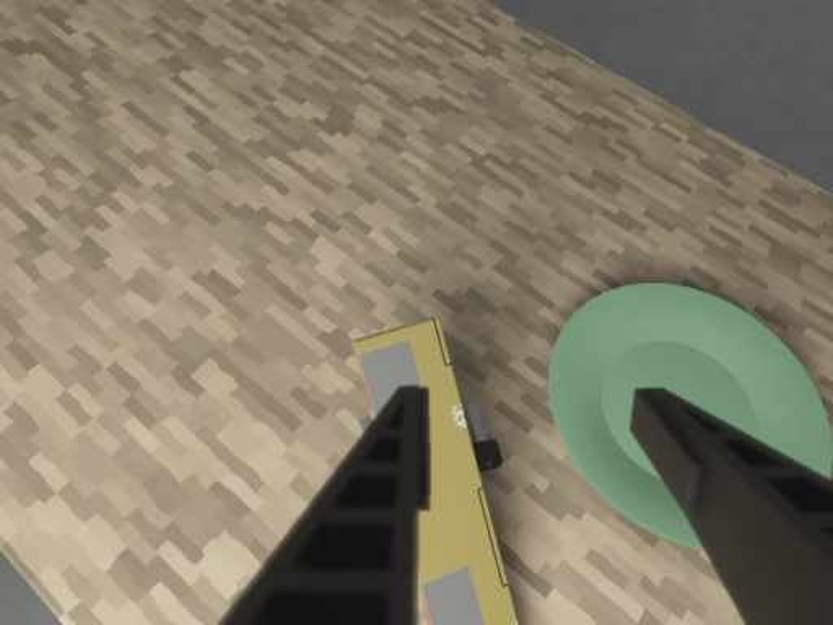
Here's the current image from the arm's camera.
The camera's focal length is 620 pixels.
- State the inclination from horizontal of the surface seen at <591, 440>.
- 20°.
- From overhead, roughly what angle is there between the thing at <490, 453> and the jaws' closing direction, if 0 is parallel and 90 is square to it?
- 78°.
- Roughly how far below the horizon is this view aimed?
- 58°.
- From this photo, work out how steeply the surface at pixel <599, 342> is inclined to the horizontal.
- 21°.
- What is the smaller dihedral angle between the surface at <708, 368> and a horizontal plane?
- 0°.
